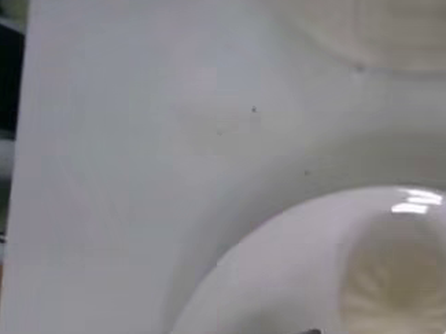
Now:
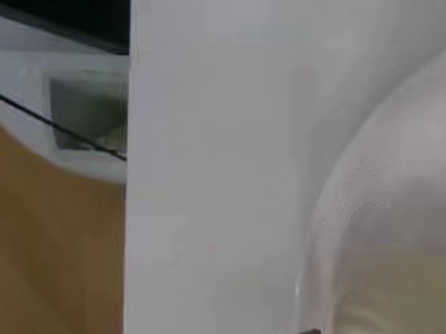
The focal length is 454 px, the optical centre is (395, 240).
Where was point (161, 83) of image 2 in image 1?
[39, 227]
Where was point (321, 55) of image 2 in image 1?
[182, 207]
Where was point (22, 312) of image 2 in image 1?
out of view
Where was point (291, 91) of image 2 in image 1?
[156, 235]
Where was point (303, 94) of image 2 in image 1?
[166, 238]
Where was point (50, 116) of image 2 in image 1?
out of view
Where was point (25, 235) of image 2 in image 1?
out of view
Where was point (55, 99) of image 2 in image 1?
out of view
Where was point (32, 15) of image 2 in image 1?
out of view
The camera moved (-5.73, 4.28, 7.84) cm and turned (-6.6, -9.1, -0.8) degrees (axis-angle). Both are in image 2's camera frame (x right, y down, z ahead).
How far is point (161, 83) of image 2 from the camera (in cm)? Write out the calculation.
In image 1: (39, 227)
Lens distortion: too large to triangulate
Depth ≈ 26.7 cm
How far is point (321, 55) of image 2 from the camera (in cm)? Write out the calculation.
In image 1: (182, 207)
Lens distortion: small
Without the rotation = (182, 207) rotated by (6.6, 9.1, 0.8) degrees = (263, 155)
Shift in y = 155 − 55 = 100 px
Pixels from centre = 155 − 240 = -85 px
Depth = (focal length × move down − pixels from centre × move ahead) / shift = (454 × 4.28 − (-85) × 7.84) / 100 = (1943.12 − (-666.4)) / 100 = 2609.52 / 100 = 26.1 cm
